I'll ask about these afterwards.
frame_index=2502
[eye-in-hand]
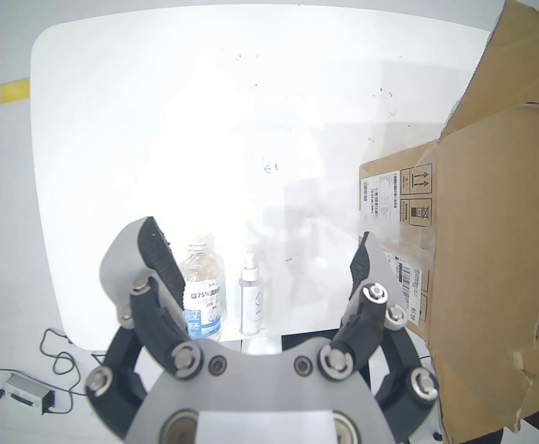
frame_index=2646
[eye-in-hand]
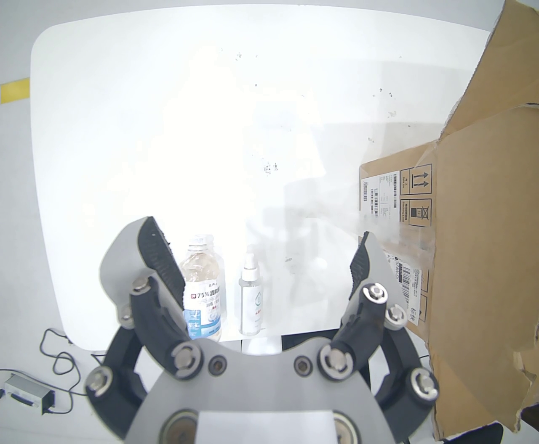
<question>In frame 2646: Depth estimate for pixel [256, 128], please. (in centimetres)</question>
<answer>Roughly 33.8 centimeters</answer>
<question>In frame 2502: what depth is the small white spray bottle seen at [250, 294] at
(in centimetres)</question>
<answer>Roughly 33.2 centimeters</answer>
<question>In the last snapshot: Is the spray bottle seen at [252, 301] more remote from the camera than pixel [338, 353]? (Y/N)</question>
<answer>Y</answer>
